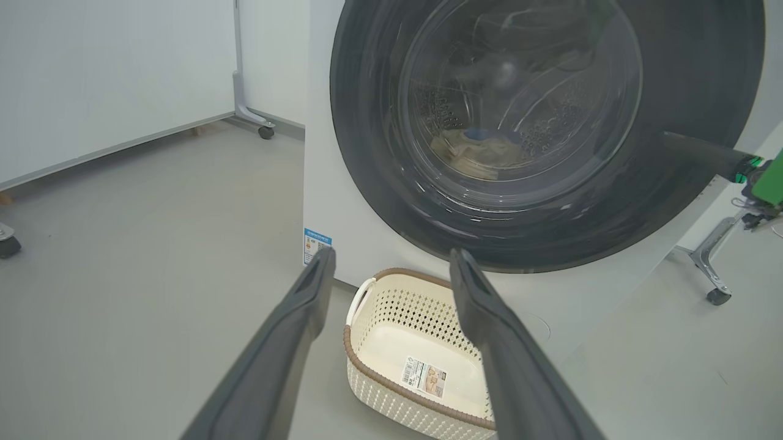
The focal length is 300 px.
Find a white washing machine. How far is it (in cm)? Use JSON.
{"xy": [496, 104], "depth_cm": 41.9}
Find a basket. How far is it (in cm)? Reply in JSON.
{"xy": [417, 381], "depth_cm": 55.0}
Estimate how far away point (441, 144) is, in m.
0.475
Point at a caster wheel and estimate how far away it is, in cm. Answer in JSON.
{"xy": [716, 297], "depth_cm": 91.2}
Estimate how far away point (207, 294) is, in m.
0.626
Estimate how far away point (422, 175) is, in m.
0.494
